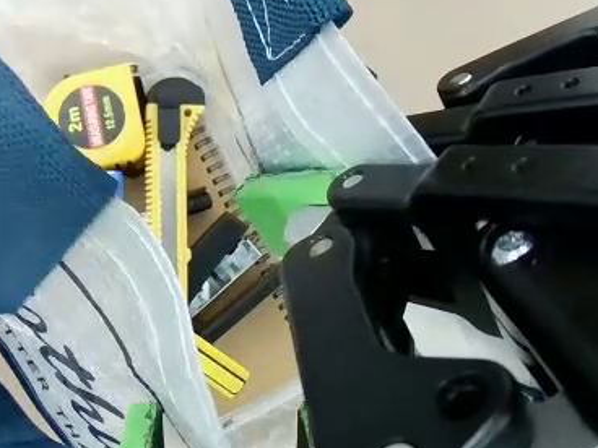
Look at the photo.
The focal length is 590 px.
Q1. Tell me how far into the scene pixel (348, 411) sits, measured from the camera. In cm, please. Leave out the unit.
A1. 6.4

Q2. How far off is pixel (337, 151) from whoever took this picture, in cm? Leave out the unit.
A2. 11.7

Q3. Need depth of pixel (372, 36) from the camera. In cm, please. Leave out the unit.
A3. 42.7

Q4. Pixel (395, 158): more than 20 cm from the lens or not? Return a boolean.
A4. False

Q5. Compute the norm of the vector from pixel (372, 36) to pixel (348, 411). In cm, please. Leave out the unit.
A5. 40.1

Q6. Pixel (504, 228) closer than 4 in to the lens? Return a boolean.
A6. True

